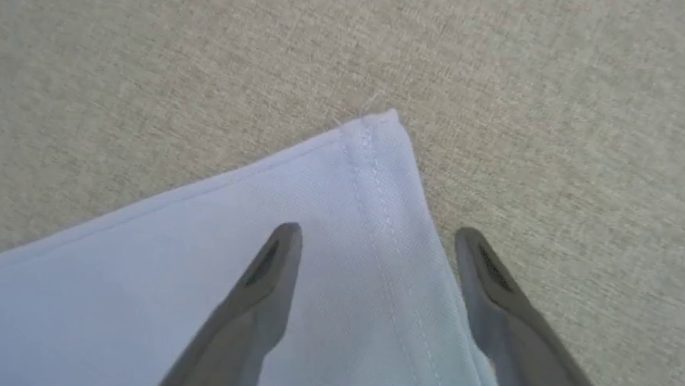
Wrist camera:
The distance from the camera to pixel column 347, row 382 comes out to 4.4 inches.
The camera is separated from pixel column 6, row 44 by 5.0 inches.
The real-world distance between pixel column 6, row 44 and pixel column 425, row 129 is approximately 5.4 inches.
Looking through the camera, pixel column 445, row 291 is about 4.3 inches away.
The 3D distance between pixel column 347, row 382 and pixel column 318, row 74 comes to 3.6 inches.
In camera coordinates, pixel column 451, row 290 has a depth of 4.3 inches.
The range from the camera to pixel column 318, row 74 is 4.7 inches.
